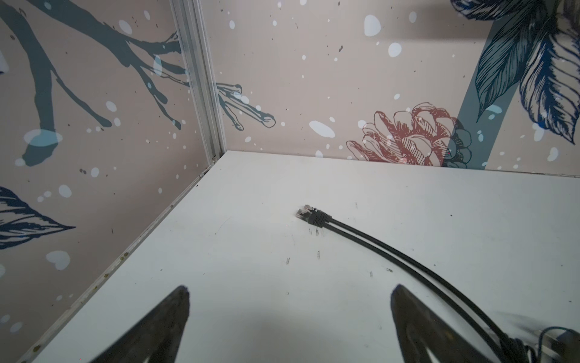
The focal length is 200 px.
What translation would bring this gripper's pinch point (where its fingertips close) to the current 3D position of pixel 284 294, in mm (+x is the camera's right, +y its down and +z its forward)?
(-4, 68, 126)

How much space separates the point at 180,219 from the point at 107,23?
0.271 meters

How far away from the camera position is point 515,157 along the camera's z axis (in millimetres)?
439

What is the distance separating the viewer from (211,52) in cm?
44.5

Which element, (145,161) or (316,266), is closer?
(316,266)

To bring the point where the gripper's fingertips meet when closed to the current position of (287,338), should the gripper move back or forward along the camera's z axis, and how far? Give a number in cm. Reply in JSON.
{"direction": "forward", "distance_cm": 9.3}

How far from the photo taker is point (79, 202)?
258 millimetres

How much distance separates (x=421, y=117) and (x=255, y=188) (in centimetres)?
38.0

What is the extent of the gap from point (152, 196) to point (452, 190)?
541 mm

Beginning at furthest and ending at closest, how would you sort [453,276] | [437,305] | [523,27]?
[523,27] > [453,276] > [437,305]

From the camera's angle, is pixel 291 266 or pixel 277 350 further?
pixel 291 266

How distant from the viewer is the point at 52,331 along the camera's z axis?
0.759 feet

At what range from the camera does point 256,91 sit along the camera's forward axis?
47.0 centimetres

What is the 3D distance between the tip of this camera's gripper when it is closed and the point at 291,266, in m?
0.161

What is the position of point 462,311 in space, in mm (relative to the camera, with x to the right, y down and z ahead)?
(173, 125, 202)

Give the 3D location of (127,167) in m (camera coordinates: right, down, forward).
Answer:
(-0.252, -0.014, 0.318)

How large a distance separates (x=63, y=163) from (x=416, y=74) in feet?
1.886

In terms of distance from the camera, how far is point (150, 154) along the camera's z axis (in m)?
0.359

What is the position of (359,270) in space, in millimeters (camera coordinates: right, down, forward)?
(84, 103, 242)

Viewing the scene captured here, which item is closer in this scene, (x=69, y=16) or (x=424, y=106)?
(x=69, y=16)

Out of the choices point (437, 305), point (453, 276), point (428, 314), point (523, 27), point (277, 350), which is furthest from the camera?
point (523, 27)

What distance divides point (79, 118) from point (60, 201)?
9.6cm

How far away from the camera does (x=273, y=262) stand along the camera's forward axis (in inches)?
9.93

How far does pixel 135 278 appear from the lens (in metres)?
0.236

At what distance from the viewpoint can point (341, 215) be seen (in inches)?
12.47

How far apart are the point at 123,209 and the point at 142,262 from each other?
0.363 feet

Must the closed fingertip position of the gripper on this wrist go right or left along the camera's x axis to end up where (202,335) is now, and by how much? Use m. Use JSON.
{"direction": "left", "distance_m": 0.080}
